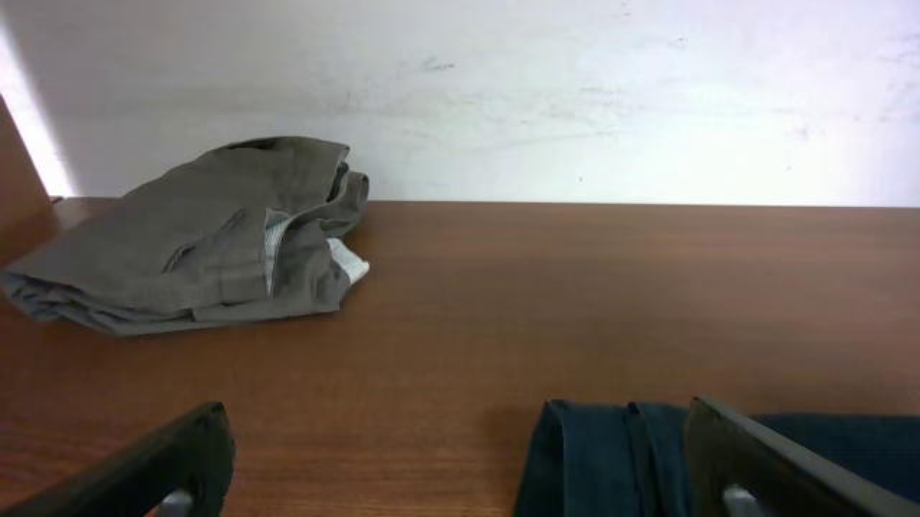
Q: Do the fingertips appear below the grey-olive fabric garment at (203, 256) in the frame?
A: yes
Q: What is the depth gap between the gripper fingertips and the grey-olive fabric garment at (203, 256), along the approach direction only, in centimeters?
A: 28.5
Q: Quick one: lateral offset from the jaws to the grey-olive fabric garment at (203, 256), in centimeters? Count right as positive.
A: -22.0
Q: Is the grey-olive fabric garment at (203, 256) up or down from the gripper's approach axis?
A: down
